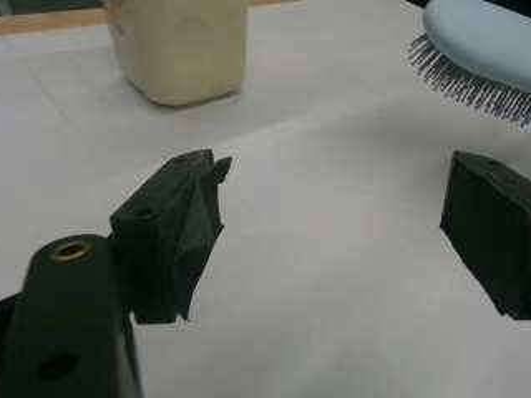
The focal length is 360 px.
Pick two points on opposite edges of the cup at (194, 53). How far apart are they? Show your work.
True span ≈ 9.3 cm
Opposite edges: (116, 53), (244, 53)
Span in pixels = 244 - 116 = 128 px
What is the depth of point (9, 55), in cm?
29.2
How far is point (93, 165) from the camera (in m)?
0.216
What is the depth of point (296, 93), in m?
0.316
